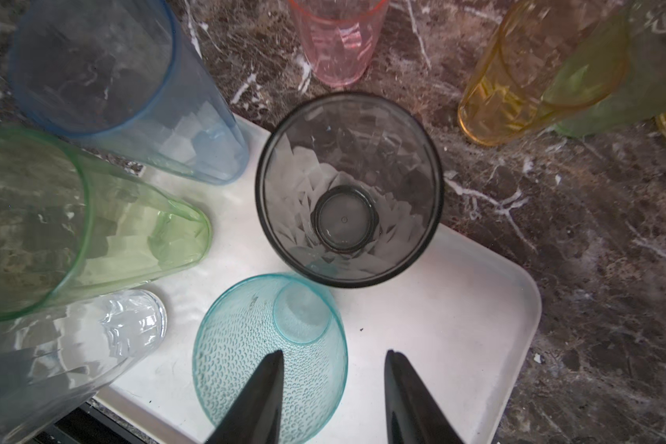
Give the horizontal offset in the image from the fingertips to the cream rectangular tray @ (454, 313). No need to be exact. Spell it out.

Right by one hundred fourteen millimetres

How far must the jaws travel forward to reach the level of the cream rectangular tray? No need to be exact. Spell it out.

One hundred sixteen millimetres

